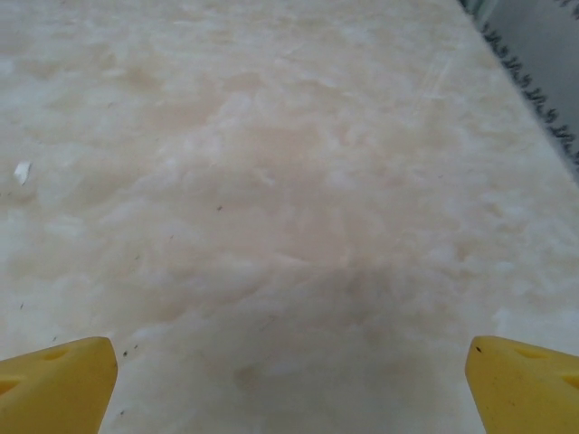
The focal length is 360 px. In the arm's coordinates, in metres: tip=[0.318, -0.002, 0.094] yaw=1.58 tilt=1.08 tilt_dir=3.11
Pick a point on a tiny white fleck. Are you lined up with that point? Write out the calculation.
Tiny white fleck: at (22, 171)
Spot straight below the gripper: (276, 408)
Offset right in the image ~ -0.163 m
Offset up in the image ~ 0.130 m
Image right, in the arm's axes = (cos(yaw), sin(yaw)) = (cos(1.58), sin(1.58)) = (-0.009, 1.000)
Image up, in the arm's axes = (-sin(yaw), cos(yaw)) = (-1.000, -0.009)
Move = offset right * image right + offset up * image up = -0.163 * (-0.009, 1.000) + 0.130 * (-1.000, -0.009) = (-0.129, -0.164) m
Goal = tip + move = (0.318, -0.002) + (-0.129, -0.164) = (0.189, -0.166) m
Distance to move = sqrt((-0.129)**2 + (-0.164)**2) = 0.209 m
Lined up (within 0.02 m)? 0.209 >= 0.02, so no
